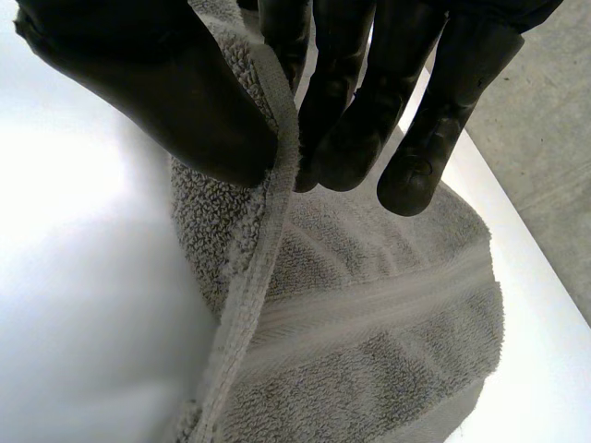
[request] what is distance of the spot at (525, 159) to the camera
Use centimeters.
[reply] 60.1 centimeters
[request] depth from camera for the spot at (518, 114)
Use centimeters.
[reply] 61.4 centimeters
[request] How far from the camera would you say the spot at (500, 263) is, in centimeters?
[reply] 46.3 centimeters
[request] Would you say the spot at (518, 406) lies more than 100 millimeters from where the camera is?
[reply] yes
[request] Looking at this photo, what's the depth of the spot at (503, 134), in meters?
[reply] 0.630 meters
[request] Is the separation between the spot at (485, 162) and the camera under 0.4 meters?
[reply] no
